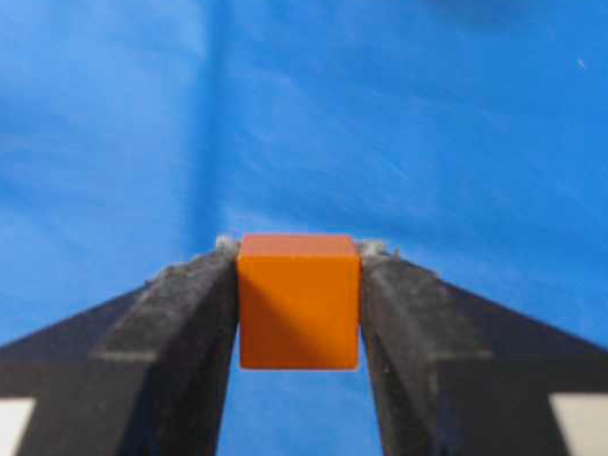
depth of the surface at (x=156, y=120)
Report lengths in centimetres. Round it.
38 cm
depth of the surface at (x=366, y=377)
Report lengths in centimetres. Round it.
39 cm
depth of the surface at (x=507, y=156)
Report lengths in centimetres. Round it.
38 cm
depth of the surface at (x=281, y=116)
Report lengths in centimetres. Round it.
38 cm
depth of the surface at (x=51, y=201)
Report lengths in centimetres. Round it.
38 cm
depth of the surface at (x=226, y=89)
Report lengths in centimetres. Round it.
38 cm
